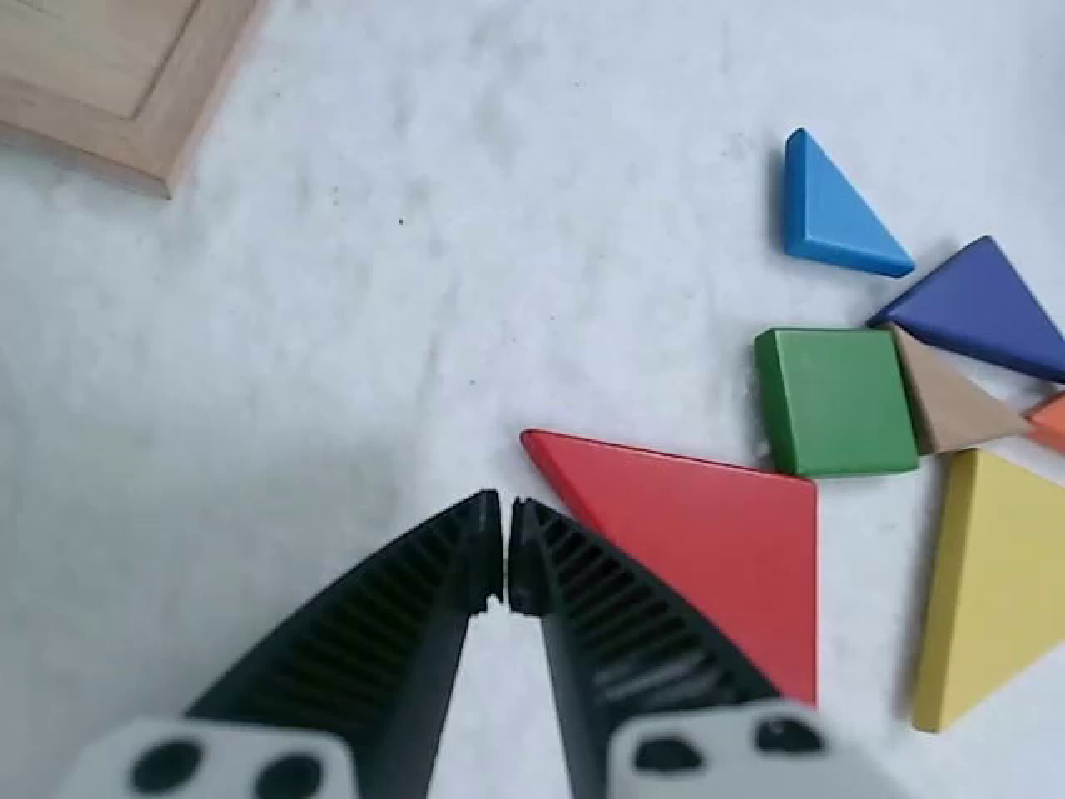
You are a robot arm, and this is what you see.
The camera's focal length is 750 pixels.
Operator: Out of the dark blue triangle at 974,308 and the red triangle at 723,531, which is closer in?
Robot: red triangle
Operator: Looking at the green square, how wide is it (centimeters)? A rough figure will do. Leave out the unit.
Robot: 4
